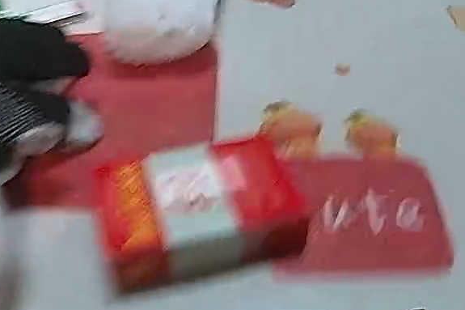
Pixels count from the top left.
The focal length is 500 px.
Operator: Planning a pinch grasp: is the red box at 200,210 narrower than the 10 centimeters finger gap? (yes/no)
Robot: Yes
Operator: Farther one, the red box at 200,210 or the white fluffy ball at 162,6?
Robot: The white fluffy ball
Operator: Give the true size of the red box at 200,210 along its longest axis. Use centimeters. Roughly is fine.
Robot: 9 centimeters
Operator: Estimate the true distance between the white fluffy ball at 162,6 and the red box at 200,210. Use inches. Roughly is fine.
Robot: 6 inches
